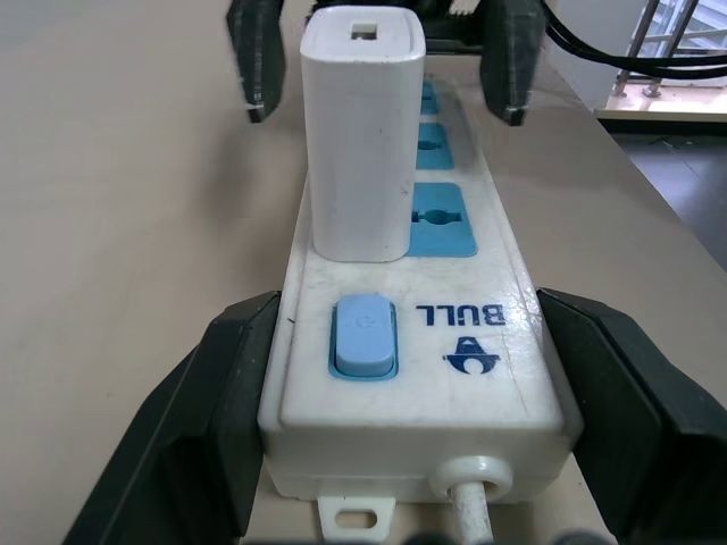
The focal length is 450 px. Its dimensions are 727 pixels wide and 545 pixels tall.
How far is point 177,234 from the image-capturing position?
0.16 meters

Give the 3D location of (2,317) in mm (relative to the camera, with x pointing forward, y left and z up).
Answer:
(130, 107, -13)

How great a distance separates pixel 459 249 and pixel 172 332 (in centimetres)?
8.4

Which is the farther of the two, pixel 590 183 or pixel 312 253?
pixel 590 183

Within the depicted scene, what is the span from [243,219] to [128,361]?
66 mm

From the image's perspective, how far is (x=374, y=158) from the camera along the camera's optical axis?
0.302 feet

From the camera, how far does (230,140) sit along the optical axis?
20.8 cm

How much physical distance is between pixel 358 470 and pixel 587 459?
0.137ft

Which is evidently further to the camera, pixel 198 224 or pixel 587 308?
pixel 198 224

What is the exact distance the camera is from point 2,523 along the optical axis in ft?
0.30

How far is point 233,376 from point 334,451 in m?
0.03

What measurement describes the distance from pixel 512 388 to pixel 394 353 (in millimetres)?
23

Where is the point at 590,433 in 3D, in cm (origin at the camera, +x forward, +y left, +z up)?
(7.6, -3.9, -2.7)

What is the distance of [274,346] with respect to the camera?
91mm

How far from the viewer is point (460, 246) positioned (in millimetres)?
113

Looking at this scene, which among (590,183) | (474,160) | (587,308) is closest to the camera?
(587,308)

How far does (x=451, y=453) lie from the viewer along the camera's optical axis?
0.08 m

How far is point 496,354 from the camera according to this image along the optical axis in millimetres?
88

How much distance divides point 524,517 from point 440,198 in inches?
3.27

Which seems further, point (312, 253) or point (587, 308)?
point (312, 253)

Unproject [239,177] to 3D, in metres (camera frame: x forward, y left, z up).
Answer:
(0.186, 0.052, 0.040)

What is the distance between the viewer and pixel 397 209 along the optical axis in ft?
0.33

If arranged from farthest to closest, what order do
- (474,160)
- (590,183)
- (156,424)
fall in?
(590,183) → (474,160) → (156,424)
